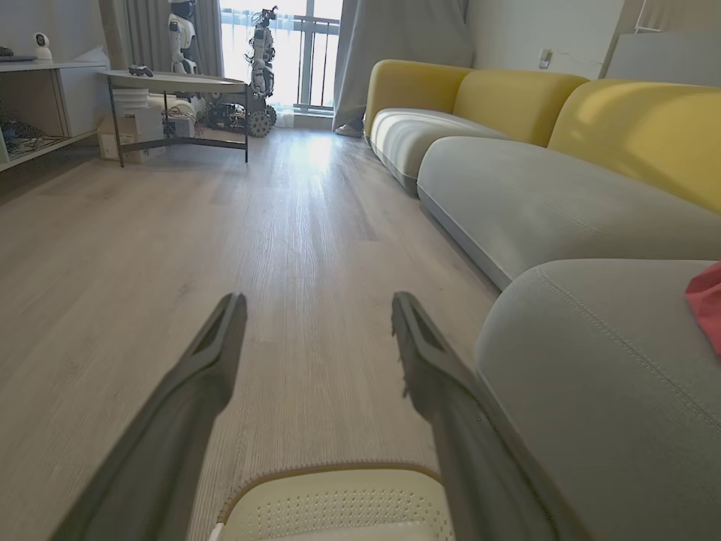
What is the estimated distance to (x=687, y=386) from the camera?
0.401 m

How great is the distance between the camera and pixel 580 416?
48.0cm

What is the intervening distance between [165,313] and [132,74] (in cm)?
185.5

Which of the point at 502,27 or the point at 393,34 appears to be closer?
the point at 502,27

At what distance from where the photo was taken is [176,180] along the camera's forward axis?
1.796 metres

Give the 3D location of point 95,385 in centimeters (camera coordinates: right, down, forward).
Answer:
(-52.2, 22.7, 67.8)

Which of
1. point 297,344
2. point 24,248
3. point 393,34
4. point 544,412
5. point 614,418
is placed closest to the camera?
point 614,418

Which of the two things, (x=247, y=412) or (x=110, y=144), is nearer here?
(x=247, y=412)

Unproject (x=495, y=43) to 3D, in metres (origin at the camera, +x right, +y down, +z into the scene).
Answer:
(1.020, -1.731, 2.798)

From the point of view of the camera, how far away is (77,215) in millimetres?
1314

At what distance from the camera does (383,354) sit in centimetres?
87.8

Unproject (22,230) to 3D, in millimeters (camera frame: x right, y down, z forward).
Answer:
(-1183, -139, 1156)

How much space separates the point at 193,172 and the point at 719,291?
209.1 centimetres

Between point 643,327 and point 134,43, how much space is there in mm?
3682

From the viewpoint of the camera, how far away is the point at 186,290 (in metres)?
0.988

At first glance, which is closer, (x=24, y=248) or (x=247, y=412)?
(x=247, y=412)

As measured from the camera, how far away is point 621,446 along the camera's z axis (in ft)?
1.397

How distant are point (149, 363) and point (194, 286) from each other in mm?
307

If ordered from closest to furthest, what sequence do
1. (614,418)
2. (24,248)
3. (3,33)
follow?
1. (614,418)
2. (24,248)
3. (3,33)

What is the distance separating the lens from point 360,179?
7.077 ft

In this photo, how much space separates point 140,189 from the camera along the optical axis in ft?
5.317

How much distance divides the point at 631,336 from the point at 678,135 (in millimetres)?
1119

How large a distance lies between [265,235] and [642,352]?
115.9 cm
